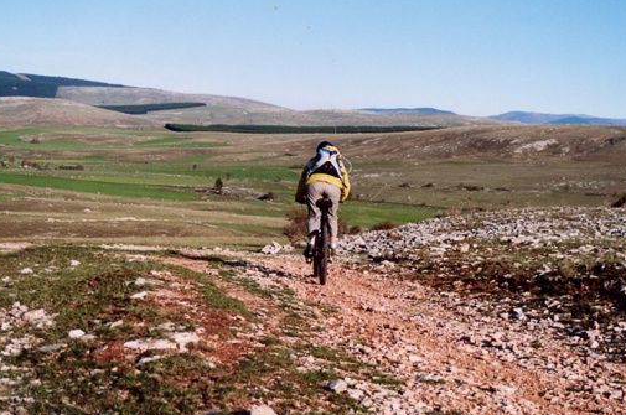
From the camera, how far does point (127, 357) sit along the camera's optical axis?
26.5ft

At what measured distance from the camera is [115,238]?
4025cm

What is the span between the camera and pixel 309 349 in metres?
9.47

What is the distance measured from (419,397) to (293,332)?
3011mm

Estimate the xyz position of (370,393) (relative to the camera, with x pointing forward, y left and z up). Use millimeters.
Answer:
(7795, -691, -2254)

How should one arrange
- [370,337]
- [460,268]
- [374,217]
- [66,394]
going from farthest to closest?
[374,217]
[460,268]
[370,337]
[66,394]

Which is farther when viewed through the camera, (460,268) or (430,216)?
(430,216)

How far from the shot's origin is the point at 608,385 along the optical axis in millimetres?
9176

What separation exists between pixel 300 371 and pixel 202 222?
5245cm

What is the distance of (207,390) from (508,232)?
55.0 feet

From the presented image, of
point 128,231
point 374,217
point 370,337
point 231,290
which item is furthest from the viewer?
point 374,217

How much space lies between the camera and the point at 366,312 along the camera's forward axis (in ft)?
42.3

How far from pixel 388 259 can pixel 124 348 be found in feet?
41.5

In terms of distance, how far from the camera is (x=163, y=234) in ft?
151

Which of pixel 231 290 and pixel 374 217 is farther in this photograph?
pixel 374 217

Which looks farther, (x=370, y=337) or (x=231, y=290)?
(x=231, y=290)

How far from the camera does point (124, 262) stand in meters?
14.5

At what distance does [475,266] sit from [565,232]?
17.7 ft

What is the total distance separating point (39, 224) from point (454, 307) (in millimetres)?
38755

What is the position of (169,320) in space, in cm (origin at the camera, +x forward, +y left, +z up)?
(951, 214, -168)

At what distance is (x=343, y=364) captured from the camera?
8.97m

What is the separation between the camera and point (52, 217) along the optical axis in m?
53.5

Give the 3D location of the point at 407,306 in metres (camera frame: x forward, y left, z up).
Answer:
(14.24, -2.09, -2.20)
